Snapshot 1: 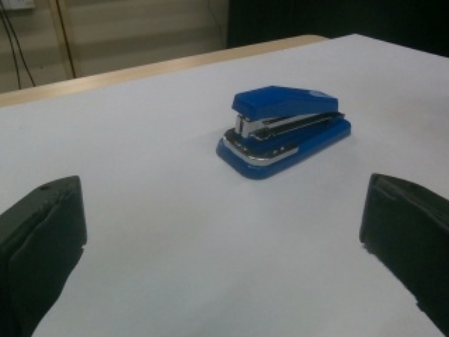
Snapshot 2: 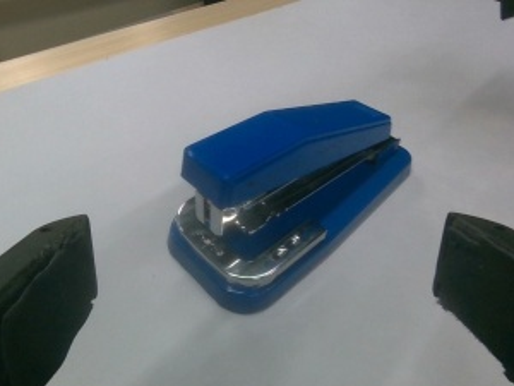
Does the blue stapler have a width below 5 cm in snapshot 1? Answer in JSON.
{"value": false}

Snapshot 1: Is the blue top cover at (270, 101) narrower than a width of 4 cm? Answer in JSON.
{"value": true}

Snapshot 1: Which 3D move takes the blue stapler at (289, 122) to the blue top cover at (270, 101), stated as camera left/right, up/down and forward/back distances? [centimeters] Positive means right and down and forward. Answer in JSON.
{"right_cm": -2.6, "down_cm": -1.1, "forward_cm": -3.4}

